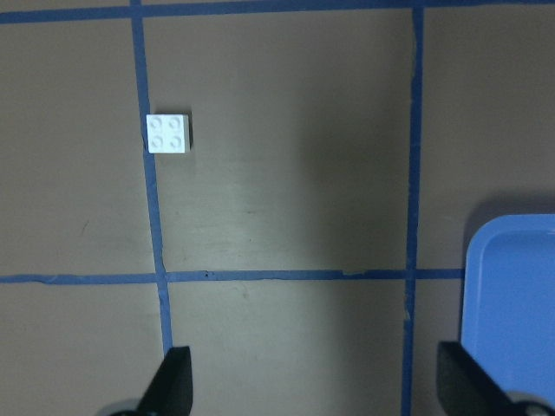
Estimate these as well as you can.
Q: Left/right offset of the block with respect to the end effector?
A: 116 mm left
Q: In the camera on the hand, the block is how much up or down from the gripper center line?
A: 106 mm up
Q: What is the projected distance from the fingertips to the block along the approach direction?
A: 216 mm
